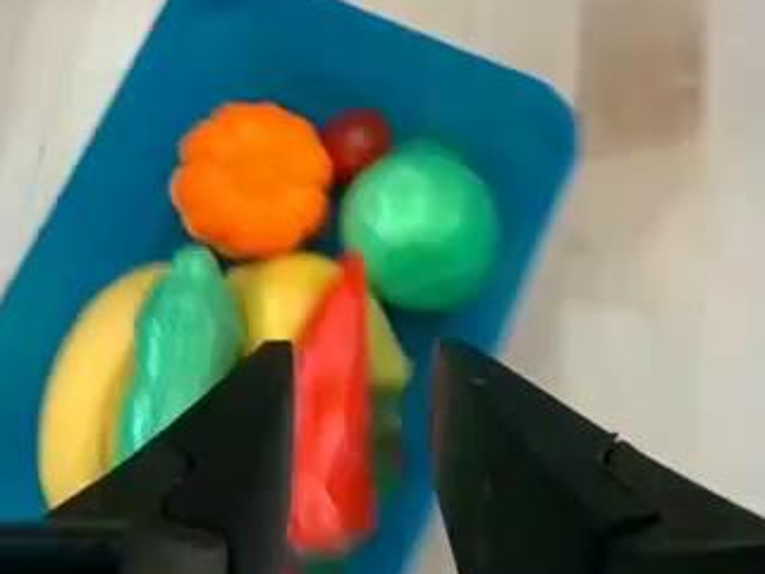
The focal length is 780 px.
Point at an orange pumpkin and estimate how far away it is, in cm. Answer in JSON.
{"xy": [252, 178], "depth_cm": 23.6}
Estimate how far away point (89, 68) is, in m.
0.287
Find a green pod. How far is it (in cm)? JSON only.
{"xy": [173, 340], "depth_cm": 21.1}
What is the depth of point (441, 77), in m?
0.226
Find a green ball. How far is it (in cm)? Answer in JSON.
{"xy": [424, 226], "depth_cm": 22.4}
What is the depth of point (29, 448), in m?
0.229
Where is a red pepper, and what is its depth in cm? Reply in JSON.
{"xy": [335, 434], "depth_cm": 19.0}
